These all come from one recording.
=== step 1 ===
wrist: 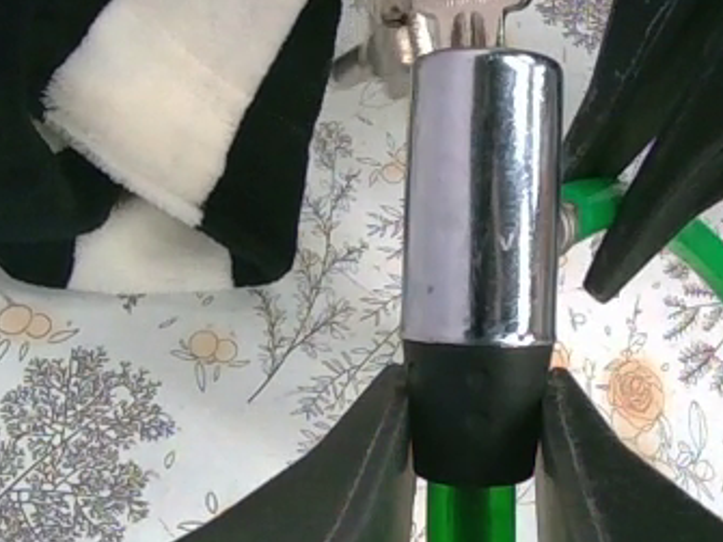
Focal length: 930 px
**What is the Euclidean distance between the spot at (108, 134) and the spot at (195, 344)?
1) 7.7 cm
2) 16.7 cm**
1

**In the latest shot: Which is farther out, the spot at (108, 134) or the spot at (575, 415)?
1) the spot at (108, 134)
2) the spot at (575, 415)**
1

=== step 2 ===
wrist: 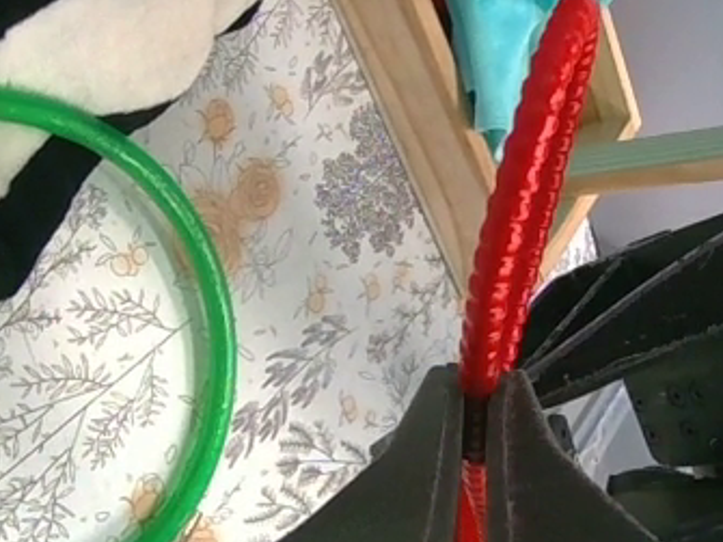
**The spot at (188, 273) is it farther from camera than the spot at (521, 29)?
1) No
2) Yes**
1

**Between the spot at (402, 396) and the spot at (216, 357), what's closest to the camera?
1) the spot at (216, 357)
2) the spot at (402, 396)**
1

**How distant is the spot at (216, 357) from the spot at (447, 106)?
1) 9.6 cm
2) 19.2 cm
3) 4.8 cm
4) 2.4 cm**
2

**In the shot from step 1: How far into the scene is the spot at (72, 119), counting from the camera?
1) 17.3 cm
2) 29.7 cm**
2

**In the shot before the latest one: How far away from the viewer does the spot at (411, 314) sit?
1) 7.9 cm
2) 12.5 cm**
2

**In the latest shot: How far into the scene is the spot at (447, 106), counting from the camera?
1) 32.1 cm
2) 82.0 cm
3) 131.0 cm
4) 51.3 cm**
4

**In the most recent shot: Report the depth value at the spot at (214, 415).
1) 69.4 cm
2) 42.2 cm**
2

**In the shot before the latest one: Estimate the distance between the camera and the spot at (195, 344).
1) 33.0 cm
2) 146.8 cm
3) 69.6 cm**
1

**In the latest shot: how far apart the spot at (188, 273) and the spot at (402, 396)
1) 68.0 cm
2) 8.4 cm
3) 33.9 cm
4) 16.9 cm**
4

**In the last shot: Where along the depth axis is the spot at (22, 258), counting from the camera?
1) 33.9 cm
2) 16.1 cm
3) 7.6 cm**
1

